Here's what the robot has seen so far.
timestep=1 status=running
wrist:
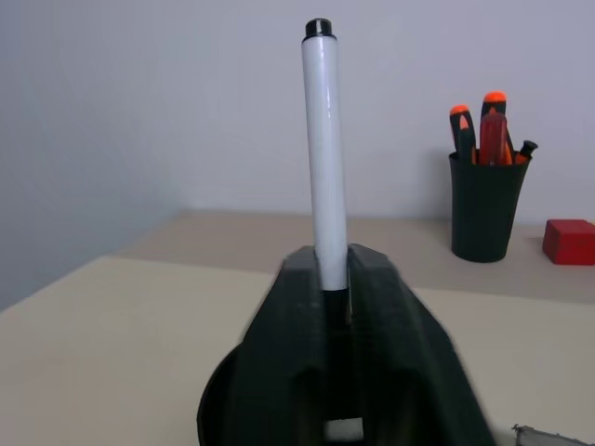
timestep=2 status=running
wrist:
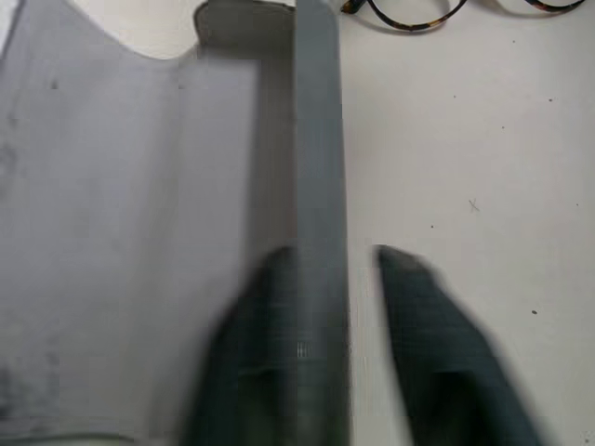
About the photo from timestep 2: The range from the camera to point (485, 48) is 0.163 m.
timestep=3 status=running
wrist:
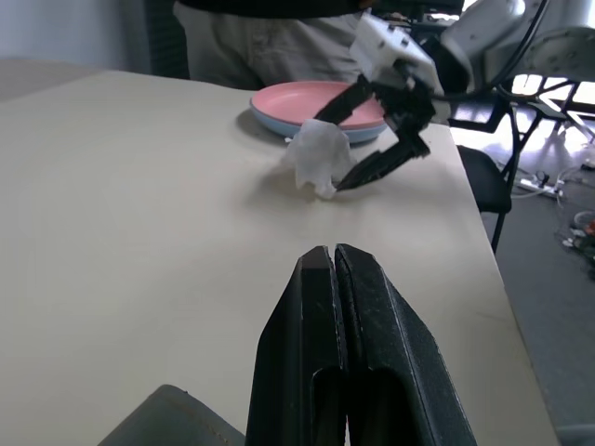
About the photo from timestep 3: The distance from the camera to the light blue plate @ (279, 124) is 0.425 m.
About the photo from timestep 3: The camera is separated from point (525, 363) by 0.206 m.
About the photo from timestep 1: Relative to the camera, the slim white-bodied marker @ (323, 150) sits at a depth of 0.094 m.
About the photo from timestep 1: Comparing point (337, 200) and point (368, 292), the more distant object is point (337, 200).
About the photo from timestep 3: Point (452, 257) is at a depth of 0.283 m.
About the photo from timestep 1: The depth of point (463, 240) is 0.431 m.
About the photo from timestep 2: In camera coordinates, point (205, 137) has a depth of 0.148 m.
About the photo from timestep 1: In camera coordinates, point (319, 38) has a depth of 0.090 m.
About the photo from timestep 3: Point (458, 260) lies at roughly 0.280 m from the camera.
